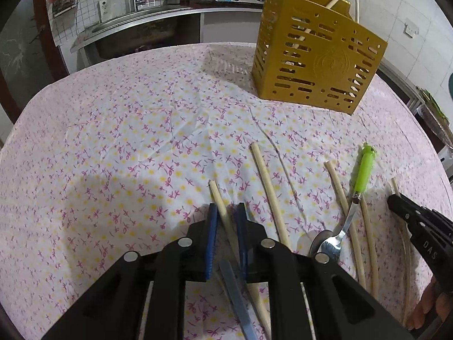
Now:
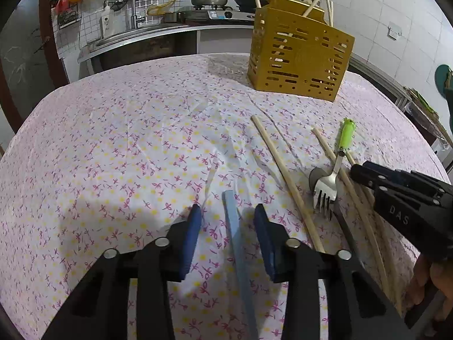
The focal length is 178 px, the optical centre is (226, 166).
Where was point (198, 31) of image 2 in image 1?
[201, 14]
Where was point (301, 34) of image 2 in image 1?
[324, 32]
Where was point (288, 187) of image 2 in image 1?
hidden
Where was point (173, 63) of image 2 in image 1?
[163, 57]
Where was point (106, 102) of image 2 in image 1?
[82, 117]
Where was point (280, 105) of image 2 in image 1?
[289, 123]
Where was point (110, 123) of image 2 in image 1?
[83, 148]
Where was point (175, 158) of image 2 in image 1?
[150, 212]
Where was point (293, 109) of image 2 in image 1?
[305, 130]
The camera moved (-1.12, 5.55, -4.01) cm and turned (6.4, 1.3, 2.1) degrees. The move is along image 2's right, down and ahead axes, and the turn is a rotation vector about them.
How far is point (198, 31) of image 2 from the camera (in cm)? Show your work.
Match in image 1: (201, 14)
Lens distortion: too large to triangulate
Estimated depth ≈ 72.6 cm
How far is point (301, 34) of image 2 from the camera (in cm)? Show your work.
Match in image 1: (324, 32)
Lens distortion: too large to triangulate
Estimated depth ≈ 17.7 cm
